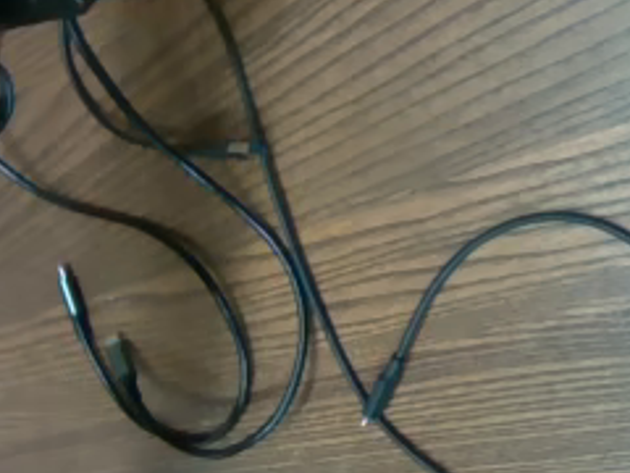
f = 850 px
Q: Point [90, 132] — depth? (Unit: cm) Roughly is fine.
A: 49 centimeters from the camera.
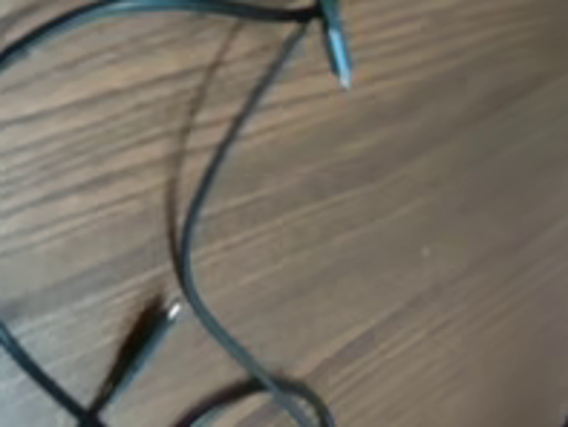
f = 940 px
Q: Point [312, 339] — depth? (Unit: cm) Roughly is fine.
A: 43 centimeters from the camera.
